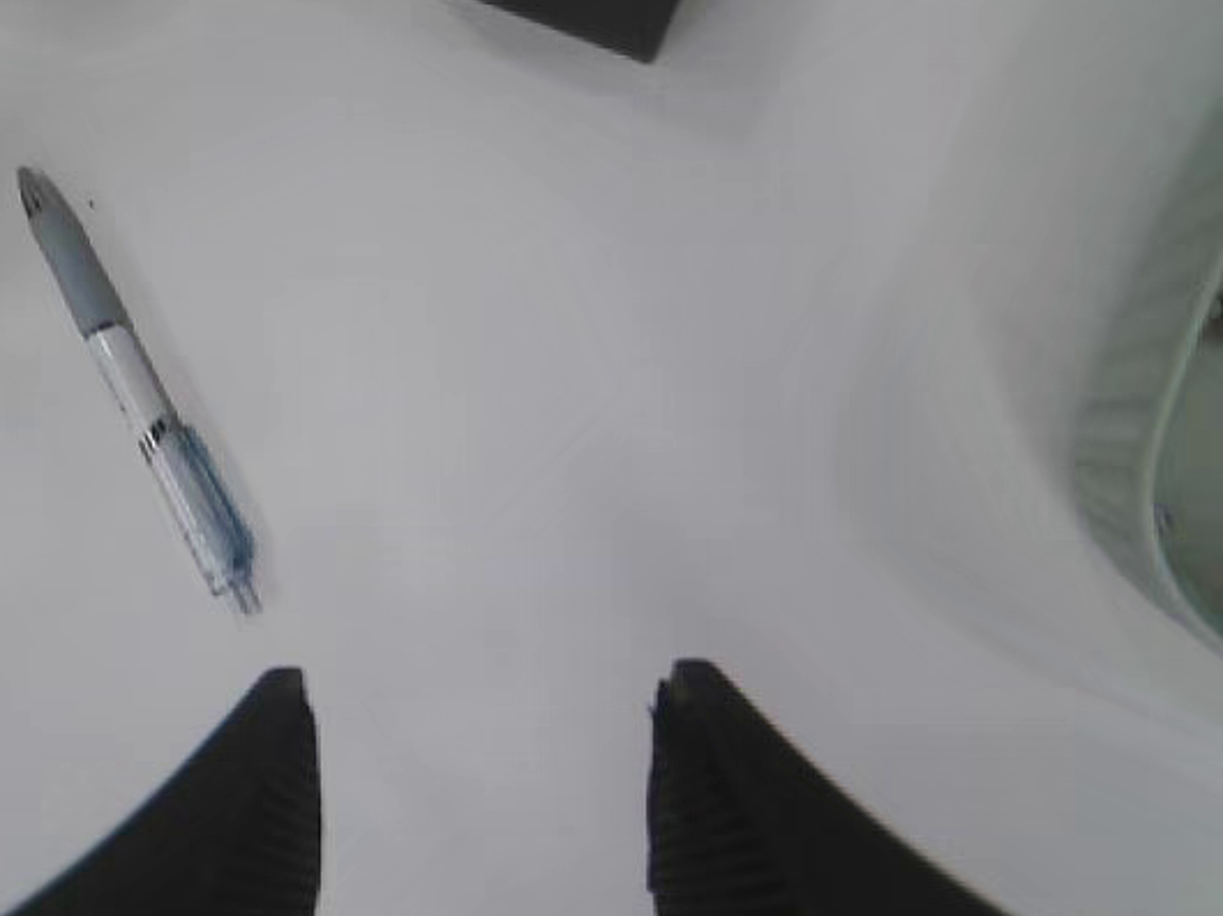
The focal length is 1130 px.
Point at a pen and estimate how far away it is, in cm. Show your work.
Location: (204, 513)
Edge pixels: (30, 169), (255, 611)
Apparent size = sqrt((255 - 30)^2 + (611 - 169)^2) = 496 px
True size: about 14.6 cm
Distance from the camera = focal length * true size / apparent size = 1130 * 14.6 / 496 = 33.3 cm
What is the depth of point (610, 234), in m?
0.305
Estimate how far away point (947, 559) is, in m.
0.289
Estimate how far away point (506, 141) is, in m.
0.310
